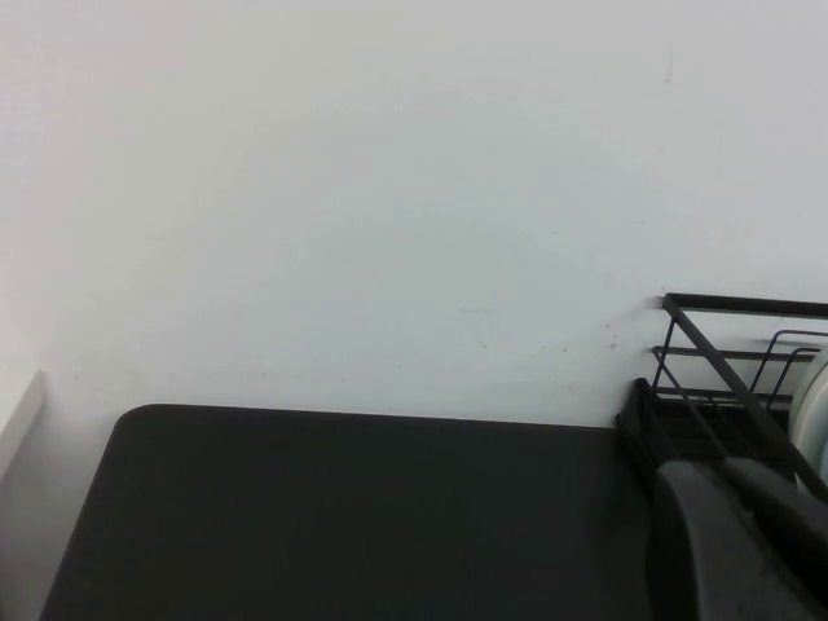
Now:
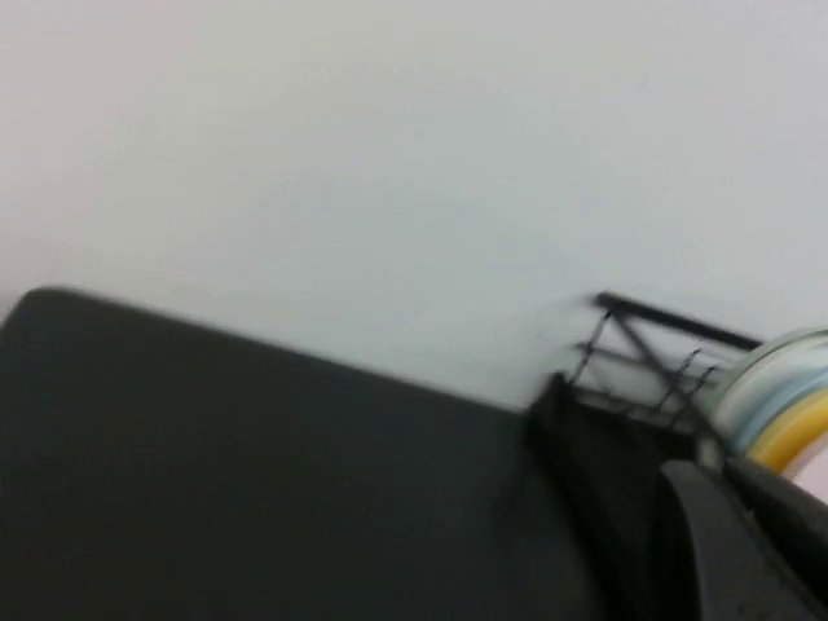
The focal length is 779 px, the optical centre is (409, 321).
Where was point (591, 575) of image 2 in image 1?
hidden
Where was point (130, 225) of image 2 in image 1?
[195, 335]
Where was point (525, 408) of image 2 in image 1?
[612, 420]
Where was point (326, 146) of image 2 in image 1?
[356, 223]
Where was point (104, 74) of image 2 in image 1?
[138, 210]
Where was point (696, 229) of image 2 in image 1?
[752, 212]
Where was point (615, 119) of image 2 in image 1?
[639, 127]
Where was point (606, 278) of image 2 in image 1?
[666, 280]
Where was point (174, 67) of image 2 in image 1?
[198, 188]
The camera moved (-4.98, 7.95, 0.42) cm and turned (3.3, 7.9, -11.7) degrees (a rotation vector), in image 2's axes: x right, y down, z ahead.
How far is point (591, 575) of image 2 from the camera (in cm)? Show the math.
Match in image 1: hidden, so can't triangulate
Estimated depth ≈ 55.3 cm
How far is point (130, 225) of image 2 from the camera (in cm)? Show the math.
Match in image 1: (195, 335)
Lens distortion: small
Corrected for the turn = (195, 335) rotated by (-3.3, -7.9, 11.7) degrees = (72, 324)
Parallax in y = 324 − 225 = 99 px
Pixels from centre = 324 − 321 = 3 px
Depth = (focal length × move down − pixels from centre × move ahead) / parallax = (779 × 7.95 − 3 × 0.42) / 99 = (6193.05 − 1.26) / 99 = 6191.79 / 99 = 62.5 cm
